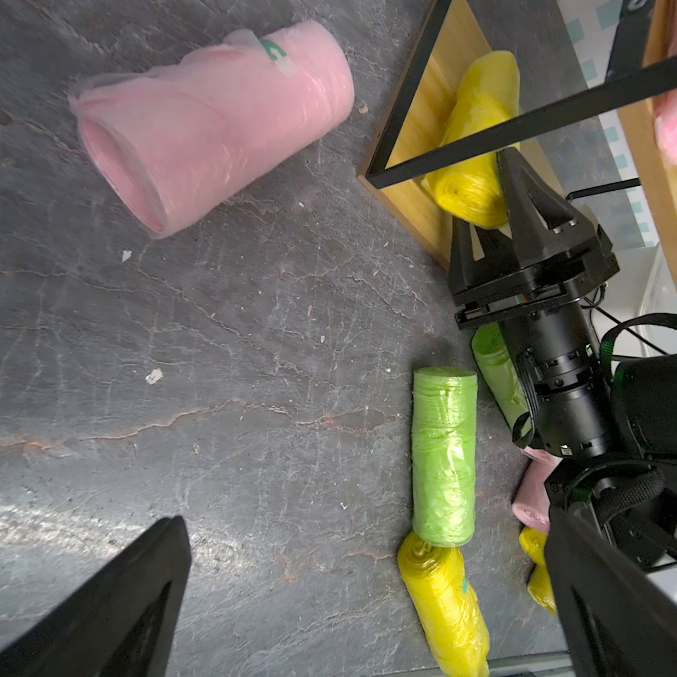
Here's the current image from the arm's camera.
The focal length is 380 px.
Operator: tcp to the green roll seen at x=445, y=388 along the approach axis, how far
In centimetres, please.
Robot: 18.5 cm
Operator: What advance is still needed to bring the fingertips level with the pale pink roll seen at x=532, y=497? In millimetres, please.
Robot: 247 mm
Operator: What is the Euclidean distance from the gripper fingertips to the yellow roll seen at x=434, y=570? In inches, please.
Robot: 9.8 in
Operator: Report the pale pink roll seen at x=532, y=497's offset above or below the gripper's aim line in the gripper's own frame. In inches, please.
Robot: Down by 10.8 in
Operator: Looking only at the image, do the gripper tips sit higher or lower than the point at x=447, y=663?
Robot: Higher
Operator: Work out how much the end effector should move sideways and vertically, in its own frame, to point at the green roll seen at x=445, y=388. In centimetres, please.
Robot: Right by 6.6 cm; down by 8.7 cm
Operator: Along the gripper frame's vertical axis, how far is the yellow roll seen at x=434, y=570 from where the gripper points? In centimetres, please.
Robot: Down by 20.8 cm
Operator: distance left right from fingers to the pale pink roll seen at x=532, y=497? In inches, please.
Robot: Right by 7.8 in
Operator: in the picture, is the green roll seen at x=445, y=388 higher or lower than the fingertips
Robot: Higher
